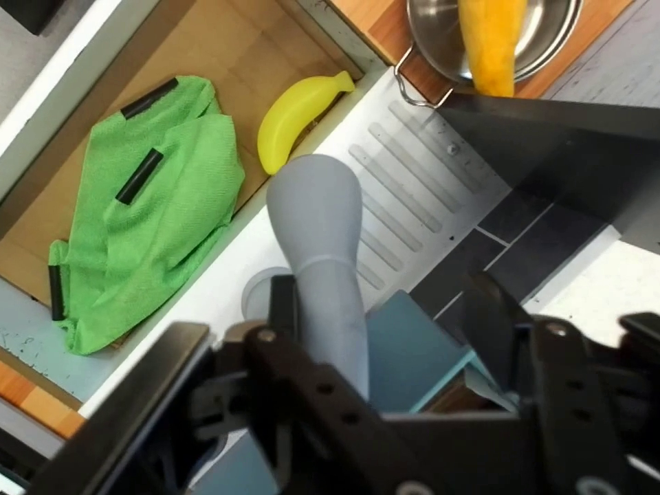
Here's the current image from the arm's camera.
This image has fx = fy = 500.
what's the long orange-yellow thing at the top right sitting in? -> a shiny metal pot
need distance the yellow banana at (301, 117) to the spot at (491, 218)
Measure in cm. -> 16.5
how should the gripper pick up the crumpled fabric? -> pinch a fold and lift slowly
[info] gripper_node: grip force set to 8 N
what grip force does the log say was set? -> the log says the grip force was set to 8 N.
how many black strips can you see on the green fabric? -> there are three black strips on it.
